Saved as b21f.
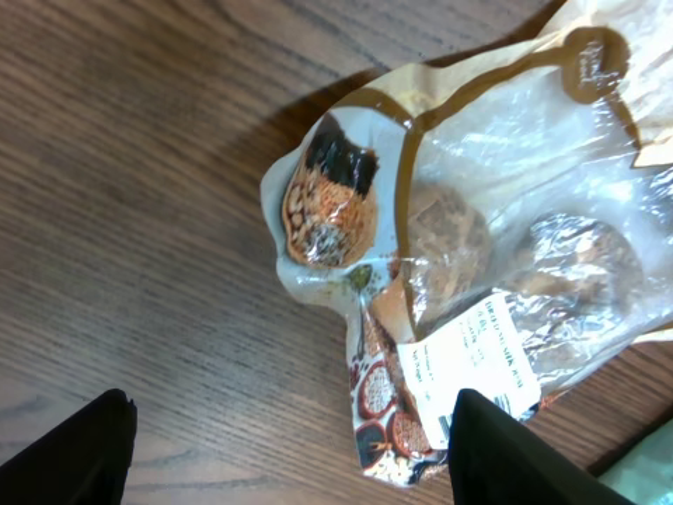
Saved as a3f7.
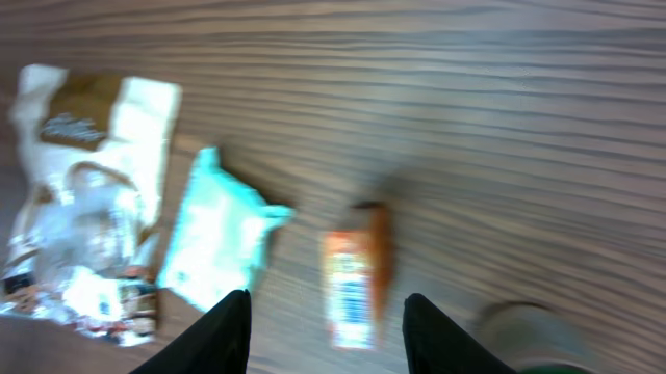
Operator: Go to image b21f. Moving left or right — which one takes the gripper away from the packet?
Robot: left
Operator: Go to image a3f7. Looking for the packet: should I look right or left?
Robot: left
